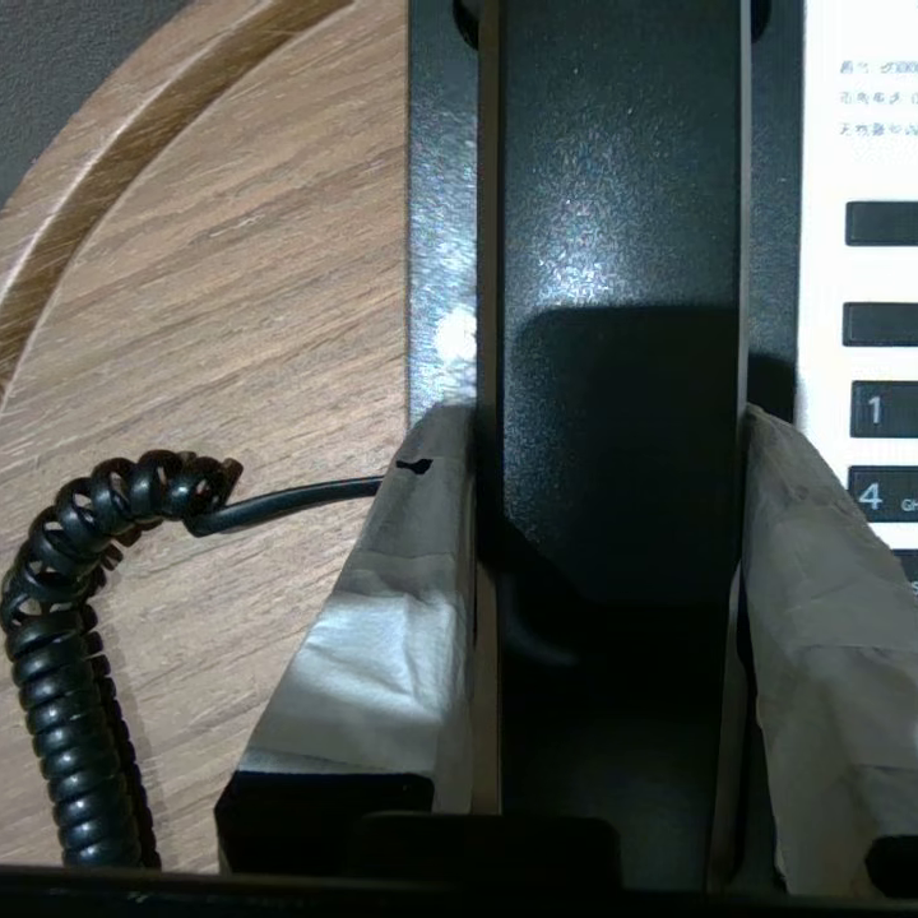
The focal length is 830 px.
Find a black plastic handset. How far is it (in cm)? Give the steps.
Position in the image: (612, 78)
Opposite edges: (478, 444), (740, 444)
Size in the image = 740 - 478 = 262 px
Actual size ≈ 3.8 cm
Distance from the camera = focal length × actual size / size in the image = 830 × 3.8 / 262 = 12.0 cm
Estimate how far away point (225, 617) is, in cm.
18.7
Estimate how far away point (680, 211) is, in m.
0.116
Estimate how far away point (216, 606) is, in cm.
18.7
